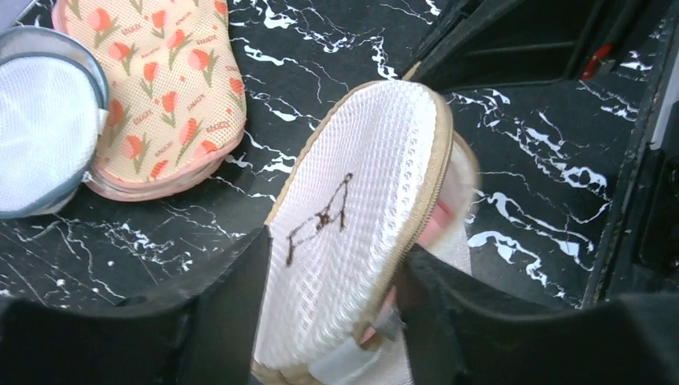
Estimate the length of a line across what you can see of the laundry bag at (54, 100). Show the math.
Real size: about 16.7 cm
Edge pixels: (54, 31), (54, 212)
Size in pixels = 212 - 31 = 181 px
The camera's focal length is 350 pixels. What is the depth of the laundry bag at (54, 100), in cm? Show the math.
Depth = focal length * real size / size in pixels = 350 * 16.7 / 181 = 32.3 cm
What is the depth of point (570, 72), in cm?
16.9
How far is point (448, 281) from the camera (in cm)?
9.0
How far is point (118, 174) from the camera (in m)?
0.324
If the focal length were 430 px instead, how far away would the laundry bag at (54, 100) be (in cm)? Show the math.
Depth = focal length * real size / size in pixels = 430 * 16.7 / 181 = 39.7 cm
